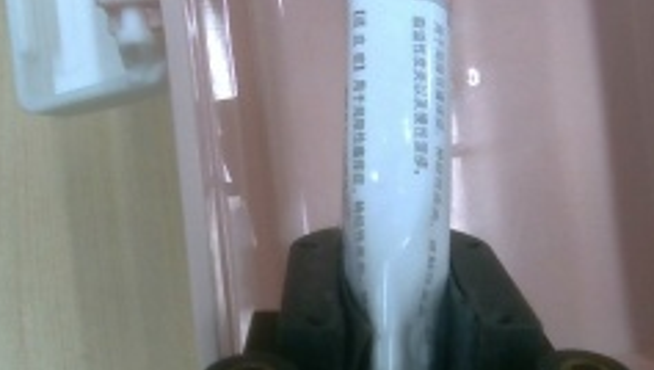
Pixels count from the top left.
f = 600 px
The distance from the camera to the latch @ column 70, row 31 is 9.6 centimetres.
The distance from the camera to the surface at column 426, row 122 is 7.4 centimetres.
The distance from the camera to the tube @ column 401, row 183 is 7.5 centimetres.
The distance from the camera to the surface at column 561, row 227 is 20.6 centimetres.
